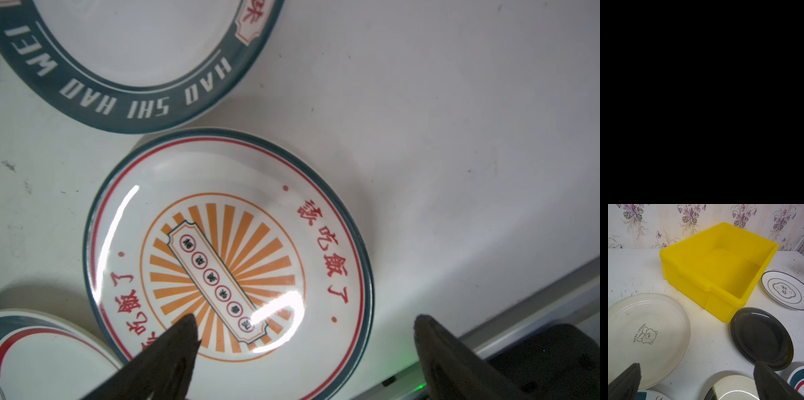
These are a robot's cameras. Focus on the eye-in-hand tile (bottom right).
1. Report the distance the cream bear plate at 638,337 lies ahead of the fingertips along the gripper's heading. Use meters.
I'd say 0.140 meters.
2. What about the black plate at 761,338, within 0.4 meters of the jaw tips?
yes
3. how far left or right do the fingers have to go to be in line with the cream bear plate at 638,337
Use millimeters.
130 millimeters left or so.
